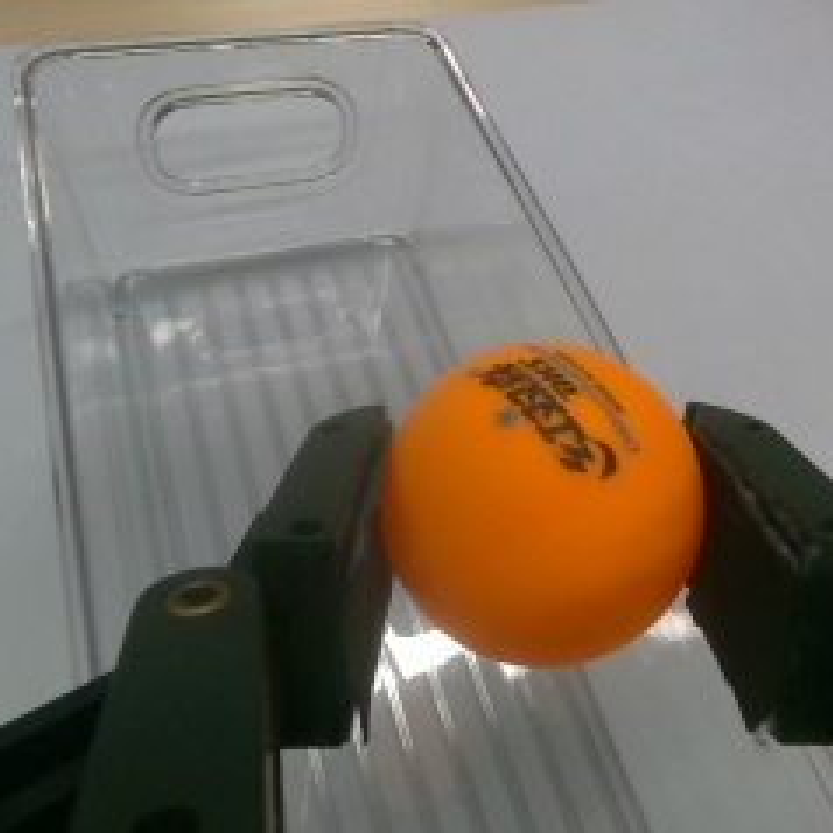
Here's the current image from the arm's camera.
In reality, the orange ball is 1.3 inches wide.
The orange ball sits 2.7 inches from the camera.
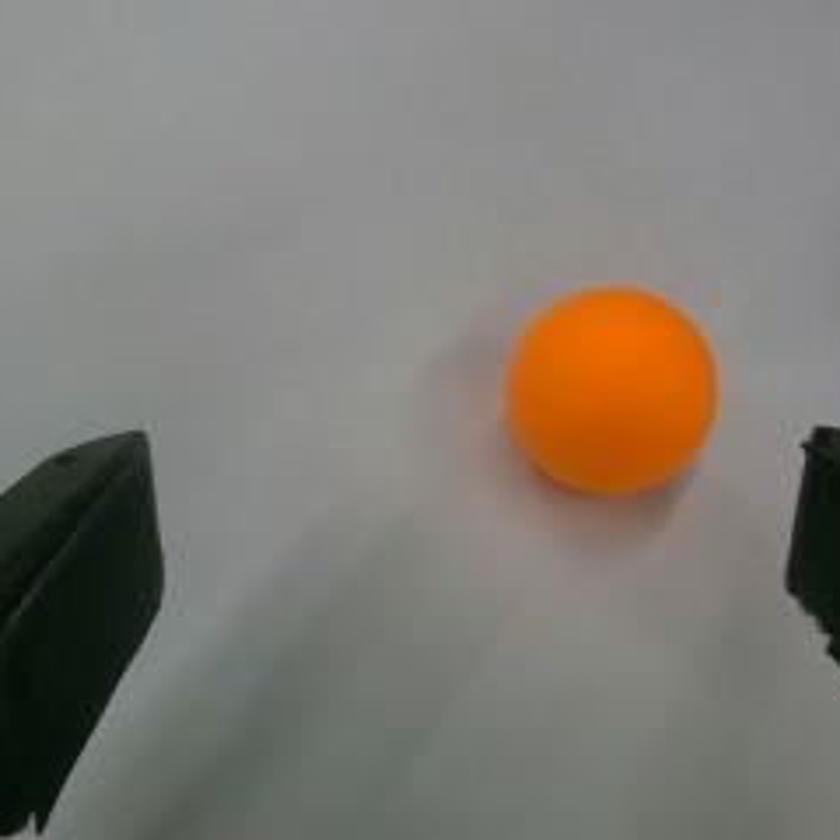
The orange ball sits 5.2 inches from the camera.
